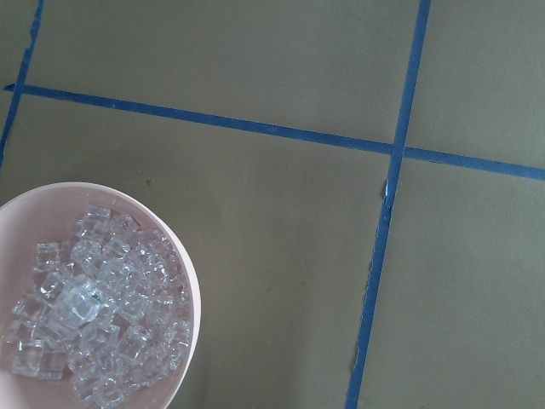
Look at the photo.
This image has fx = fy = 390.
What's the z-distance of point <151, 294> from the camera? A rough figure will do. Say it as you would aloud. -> thirty-four centimetres
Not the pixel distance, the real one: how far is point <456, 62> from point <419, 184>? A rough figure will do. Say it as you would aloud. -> twelve centimetres
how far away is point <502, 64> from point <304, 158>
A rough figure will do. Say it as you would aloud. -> twenty-one centimetres
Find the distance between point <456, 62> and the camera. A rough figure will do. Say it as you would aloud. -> thirty-seven centimetres
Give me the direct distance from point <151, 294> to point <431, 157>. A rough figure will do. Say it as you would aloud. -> twenty-eight centimetres
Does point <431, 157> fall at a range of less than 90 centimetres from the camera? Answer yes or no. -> yes
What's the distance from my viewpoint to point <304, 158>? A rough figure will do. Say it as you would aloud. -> thirty-eight centimetres
